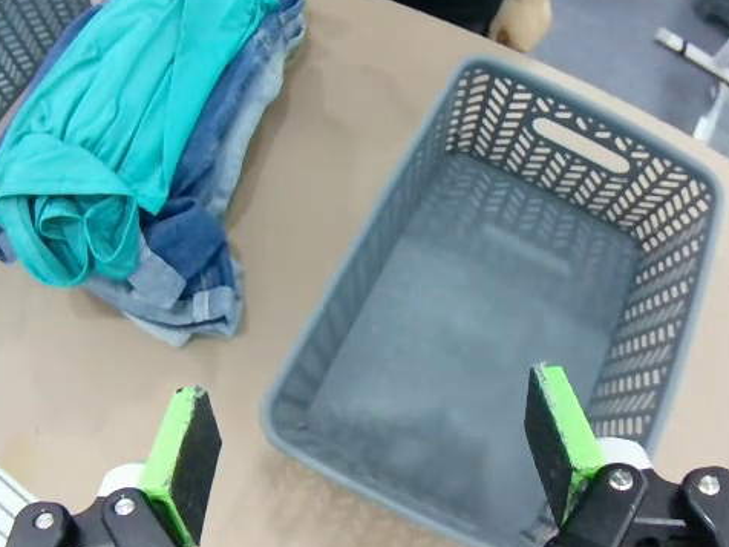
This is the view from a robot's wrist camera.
At what distance from the camera does the spot at column 235, row 494 appear?
A) 402 mm
B) 277 mm
Answer: A) 402 mm
Quick one: depth of the spot at column 163, row 363?
A) 431 mm
B) 646 mm
Answer: A) 431 mm
does the camera sit more than 300 mm from the spot at column 232, row 517
A) Yes
B) No
Answer: A) Yes
How far is the spot at column 46, row 120 from where the picture was taken?
A) 219 mm
B) 369 mm
Answer: B) 369 mm
Which object, the spot at column 409, row 386 or the spot at column 170, row 186, has more distance to the camera?
A) the spot at column 170, row 186
B) the spot at column 409, row 386
Answer: B) the spot at column 409, row 386
Distance, the spot at column 235, row 494 to the spot at column 170, row 186?
A) 114 mm
B) 235 mm
C) 484 mm
Answer: B) 235 mm
